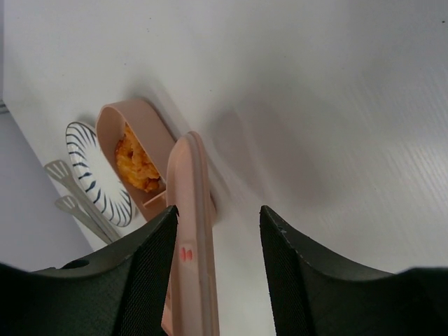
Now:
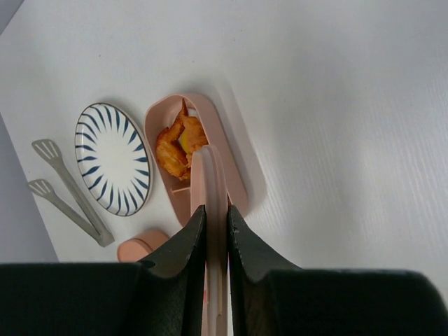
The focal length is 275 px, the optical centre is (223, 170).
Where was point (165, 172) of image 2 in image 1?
[131, 187]
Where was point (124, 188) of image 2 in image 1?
[118, 201]
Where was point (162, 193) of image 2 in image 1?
hidden
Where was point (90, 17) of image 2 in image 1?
[43, 37]
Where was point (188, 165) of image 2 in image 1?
[149, 176]
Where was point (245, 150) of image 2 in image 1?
hidden
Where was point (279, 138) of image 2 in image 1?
[221, 136]
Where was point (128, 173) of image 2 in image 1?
[116, 187]
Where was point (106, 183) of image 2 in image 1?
[104, 196]
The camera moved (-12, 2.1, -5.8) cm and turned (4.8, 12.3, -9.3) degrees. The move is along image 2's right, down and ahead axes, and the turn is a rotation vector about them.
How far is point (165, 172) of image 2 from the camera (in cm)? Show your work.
In image 1: (131, 187)
Lens distortion: small
Without the rotation = (131, 187) rotated by (-4.8, -12.3, 9.3) degrees = (55, 191)
Parallax in x = 55 - 165 = -110 px
Pixels from centre = 55 - 223 = -168 px
Depth = (focal length · move right - pixels from centre · move ahead) / parallax = (275 · (-12) - (-168) · (-5.8)) / (-110) = (-3300 - 974.4) / (-110) = -4274.4 / (-110) = 38.9 cm
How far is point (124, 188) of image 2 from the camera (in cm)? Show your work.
In image 1: (118, 201)
Lens distortion: small
Without the rotation = (118, 201) rotated by (-4.8, -12.3, 9.3) degrees = (35, 205)
Parallax in x = 35 - 124 = -89 px
Pixels from centre = 35 - 223 = -188 px
Depth = (focal length · move right - pixels from centre · move ahead) / parallax = (275 · (-12) - (-188) · (-5.8)) / (-89) = (-3300 - 1090.4) / (-89) = -4390.4 / (-89) = 49.3 cm
